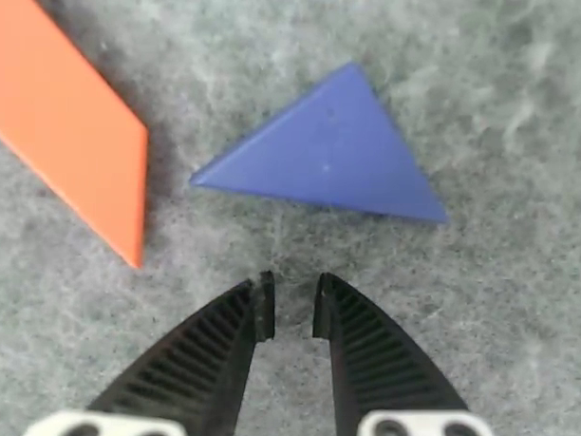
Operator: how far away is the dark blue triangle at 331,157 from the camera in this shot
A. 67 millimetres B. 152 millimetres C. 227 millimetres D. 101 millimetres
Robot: D. 101 millimetres
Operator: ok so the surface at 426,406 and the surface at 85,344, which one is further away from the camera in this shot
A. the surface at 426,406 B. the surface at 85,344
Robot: B. the surface at 85,344
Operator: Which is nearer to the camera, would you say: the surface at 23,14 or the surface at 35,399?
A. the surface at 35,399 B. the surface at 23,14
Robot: B. the surface at 23,14
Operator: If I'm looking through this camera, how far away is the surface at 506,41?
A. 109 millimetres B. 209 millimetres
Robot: A. 109 millimetres
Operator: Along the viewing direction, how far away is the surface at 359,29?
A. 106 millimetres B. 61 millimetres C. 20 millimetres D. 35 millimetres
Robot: A. 106 millimetres
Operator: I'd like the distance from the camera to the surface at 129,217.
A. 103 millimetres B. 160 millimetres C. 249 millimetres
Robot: A. 103 millimetres
